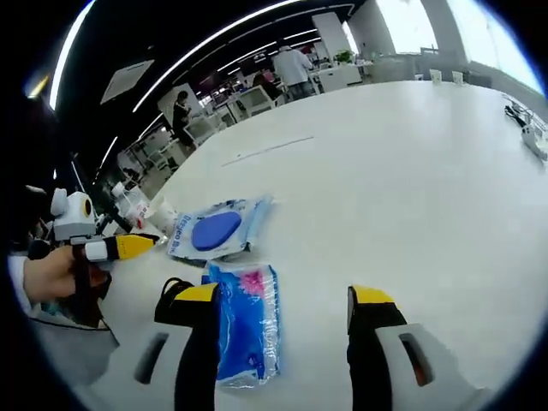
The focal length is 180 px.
Input: Range to the blue packet located at (248, 325)?
A: 70.0 cm
B: 152.7 cm
C: 14.7 cm
D: 32.1 cm
Output: C
Input: Q: distance between the disc packet located at (214, 231) and the blue packet located at (248, 325)?
A: 29.7 cm
B: 17.4 cm
C: 10.2 cm
Output: B
Input: Is the disc packet located at (214, 231) less than 50 cm away from where the picture was taken?
A: No
B: Yes
Output: B
Input: How far into the scene is point (229, 242), counting from the camera?
A: 263.5 cm
B: 120.8 cm
C: 55.4 cm
D: 25.4 cm
Output: D
Input: How much more remote from the camera is point (181, 161) than point (145, 291)?
A: 189.4 cm
B: 101.6 cm
C: 353.0 cm
D: 54.5 cm
Output: C
Input: From where this photo was taken, how far away is point (254, 189)?
A: 63.5 cm
B: 34.6 cm
Output: B
